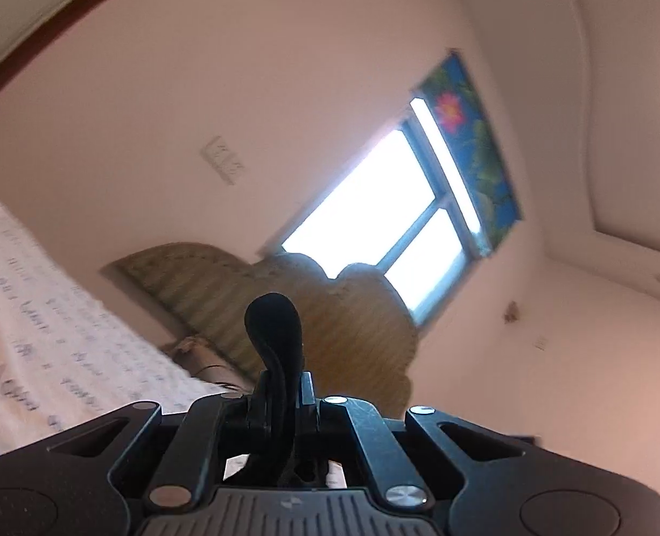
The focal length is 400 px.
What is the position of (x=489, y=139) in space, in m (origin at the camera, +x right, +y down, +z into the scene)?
(0.982, -0.786, 2.216)

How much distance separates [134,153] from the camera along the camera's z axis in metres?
1.18

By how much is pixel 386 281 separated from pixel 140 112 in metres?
1.33

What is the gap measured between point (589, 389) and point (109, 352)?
278.8 cm

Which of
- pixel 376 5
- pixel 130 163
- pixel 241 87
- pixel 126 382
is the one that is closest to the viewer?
pixel 126 382

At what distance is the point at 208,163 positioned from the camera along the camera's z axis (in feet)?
4.40

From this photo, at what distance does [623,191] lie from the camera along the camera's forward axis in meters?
2.00

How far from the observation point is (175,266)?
4.315 feet

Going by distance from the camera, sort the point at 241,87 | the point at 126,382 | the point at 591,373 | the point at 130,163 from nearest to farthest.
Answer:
the point at 126,382
the point at 130,163
the point at 241,87
the point at 591,373

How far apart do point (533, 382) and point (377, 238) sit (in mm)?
1575

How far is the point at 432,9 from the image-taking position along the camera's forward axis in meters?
1.77

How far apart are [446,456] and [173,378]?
1.802 feet

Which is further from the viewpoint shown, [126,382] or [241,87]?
[241,87]

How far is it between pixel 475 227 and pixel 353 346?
1.09m

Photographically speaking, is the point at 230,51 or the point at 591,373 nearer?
the point at 230,51

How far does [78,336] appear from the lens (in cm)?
34.7

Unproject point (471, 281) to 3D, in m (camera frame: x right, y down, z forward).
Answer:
(0.898, 0.079, 2.429)

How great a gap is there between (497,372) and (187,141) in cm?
246.4

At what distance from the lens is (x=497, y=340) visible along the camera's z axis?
2.78 meters

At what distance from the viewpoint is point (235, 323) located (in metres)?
1.51

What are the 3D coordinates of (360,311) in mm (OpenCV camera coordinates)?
(145, 206, 1882)

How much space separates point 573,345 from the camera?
245.1 centimetres

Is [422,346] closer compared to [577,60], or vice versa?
[577,60]
